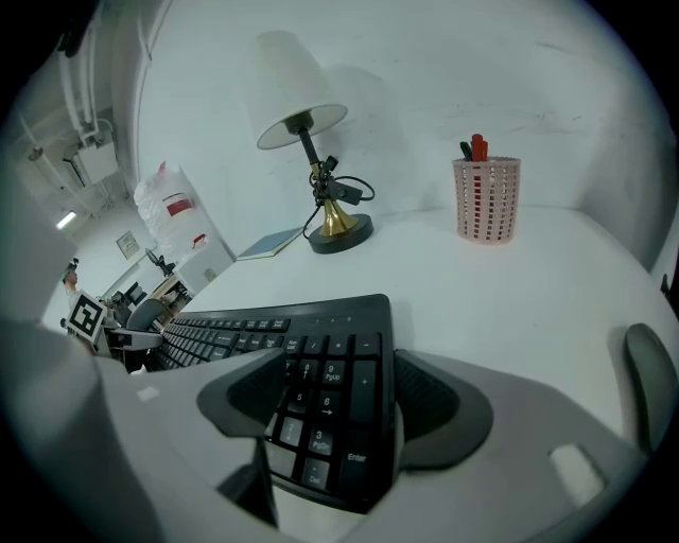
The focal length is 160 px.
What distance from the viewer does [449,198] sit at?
0.27m

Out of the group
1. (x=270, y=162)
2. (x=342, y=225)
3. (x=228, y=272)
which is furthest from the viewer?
(x=228, y=272)

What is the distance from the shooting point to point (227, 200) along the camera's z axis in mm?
559

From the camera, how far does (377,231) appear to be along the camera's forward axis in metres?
0.29

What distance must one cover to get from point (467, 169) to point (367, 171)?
0.700 feet

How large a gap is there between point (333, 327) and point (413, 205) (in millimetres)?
307

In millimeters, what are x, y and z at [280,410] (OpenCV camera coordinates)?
(-42, 102, 88)

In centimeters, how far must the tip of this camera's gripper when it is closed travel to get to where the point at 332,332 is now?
1.4

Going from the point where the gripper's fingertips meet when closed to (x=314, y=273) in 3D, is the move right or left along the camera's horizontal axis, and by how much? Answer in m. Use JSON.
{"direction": "left", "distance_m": 0.032}

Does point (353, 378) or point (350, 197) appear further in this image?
point (350, 197)

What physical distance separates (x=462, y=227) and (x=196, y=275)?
1016 millimetres

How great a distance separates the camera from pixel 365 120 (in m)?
0.24

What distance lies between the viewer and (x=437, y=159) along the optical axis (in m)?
0.24

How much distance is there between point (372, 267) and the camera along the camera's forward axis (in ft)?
0.69

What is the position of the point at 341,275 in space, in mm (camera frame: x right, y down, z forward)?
(3, 9, 222)

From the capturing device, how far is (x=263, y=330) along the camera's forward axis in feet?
0.46

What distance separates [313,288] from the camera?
218mm

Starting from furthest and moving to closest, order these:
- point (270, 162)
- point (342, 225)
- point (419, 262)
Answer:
1. point (270, 162)
2. point (342, 225)
3. point (419, 262)

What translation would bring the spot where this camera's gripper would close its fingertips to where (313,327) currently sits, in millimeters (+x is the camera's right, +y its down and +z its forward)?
(-14, -5, 20)

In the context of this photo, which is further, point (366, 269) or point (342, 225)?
point (342, 225)

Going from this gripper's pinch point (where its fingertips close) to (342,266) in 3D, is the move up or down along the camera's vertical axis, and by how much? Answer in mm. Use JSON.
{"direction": "up", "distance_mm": 56}

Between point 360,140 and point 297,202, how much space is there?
9.26 inches

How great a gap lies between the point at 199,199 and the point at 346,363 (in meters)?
1.02

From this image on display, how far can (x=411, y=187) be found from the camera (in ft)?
0.95

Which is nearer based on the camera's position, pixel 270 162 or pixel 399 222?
pixel 399 222

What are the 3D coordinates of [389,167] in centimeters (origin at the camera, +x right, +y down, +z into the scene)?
(10.1, -20.3, 28.2)

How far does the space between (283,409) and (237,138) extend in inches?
24.78
